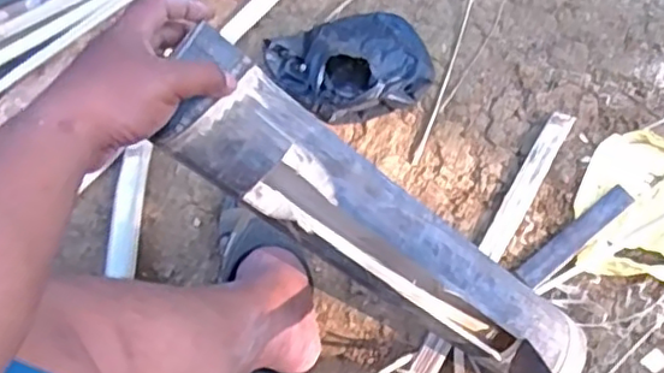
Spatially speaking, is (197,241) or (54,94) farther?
(197,241)

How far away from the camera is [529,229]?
808 mm

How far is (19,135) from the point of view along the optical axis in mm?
416

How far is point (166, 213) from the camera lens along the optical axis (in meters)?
0.942

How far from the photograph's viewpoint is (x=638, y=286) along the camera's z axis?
73.9 cm

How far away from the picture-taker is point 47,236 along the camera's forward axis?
0.396m

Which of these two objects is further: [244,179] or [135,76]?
[244,179]

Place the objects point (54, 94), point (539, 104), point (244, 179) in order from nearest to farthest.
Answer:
point (54, 94) → point (244, 179) → point (539, 104)

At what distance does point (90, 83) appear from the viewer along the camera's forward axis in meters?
0.460

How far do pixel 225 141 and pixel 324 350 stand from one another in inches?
14.38

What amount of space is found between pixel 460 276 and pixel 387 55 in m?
0.353

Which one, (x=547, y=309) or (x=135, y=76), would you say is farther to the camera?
(x=547, y=309)

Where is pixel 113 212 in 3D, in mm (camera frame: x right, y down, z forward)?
(-260, 34, 937)

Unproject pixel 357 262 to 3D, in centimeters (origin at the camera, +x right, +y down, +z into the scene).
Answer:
(2.3, 6.3, 58.3)

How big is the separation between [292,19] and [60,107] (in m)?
0.642

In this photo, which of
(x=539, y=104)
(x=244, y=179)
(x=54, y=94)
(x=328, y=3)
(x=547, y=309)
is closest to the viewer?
(x=54, y=94)

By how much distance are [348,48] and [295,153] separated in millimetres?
371

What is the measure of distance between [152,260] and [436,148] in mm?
374

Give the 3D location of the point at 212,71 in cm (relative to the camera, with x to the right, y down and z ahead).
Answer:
(-7.5, -7.5, 49.0)

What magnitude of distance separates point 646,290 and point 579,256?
0.276ft

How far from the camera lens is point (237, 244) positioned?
2.743ft

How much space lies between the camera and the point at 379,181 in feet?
1.913

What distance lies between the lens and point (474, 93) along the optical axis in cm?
91.3
